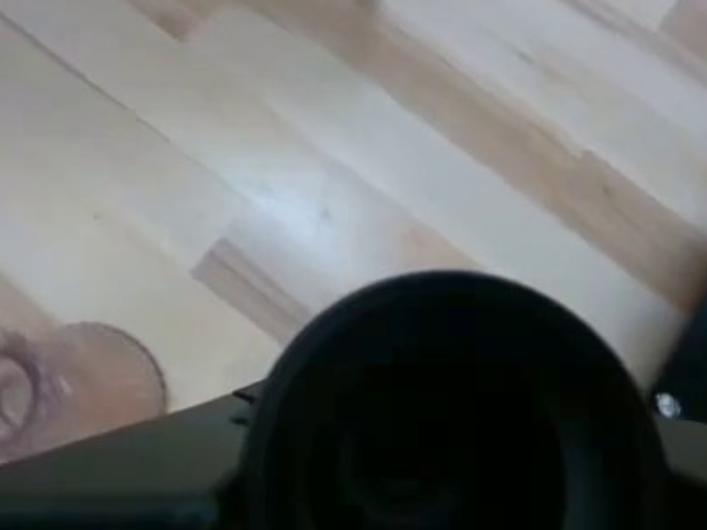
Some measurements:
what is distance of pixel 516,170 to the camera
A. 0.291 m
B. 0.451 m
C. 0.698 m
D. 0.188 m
A

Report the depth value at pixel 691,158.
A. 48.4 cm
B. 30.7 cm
B

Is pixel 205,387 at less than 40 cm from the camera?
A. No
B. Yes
B

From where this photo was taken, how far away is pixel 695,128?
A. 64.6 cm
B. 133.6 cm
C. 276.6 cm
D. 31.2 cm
D

